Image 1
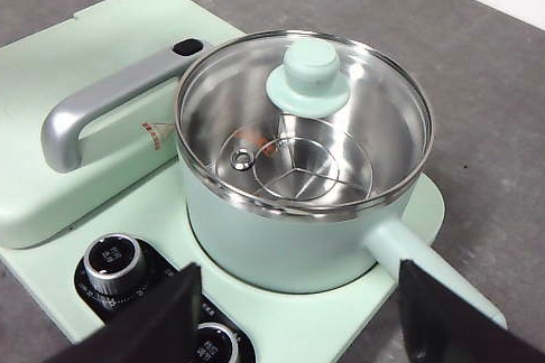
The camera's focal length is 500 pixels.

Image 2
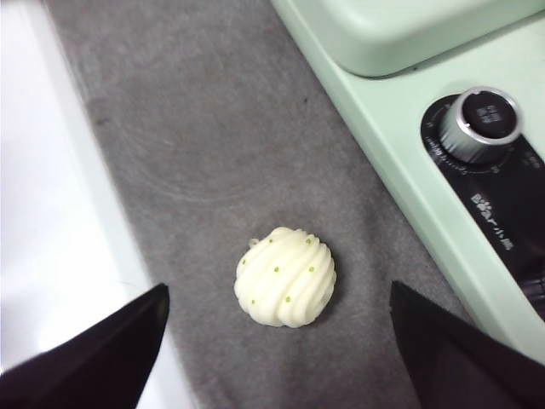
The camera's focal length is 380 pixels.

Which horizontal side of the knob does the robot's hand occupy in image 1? Right.
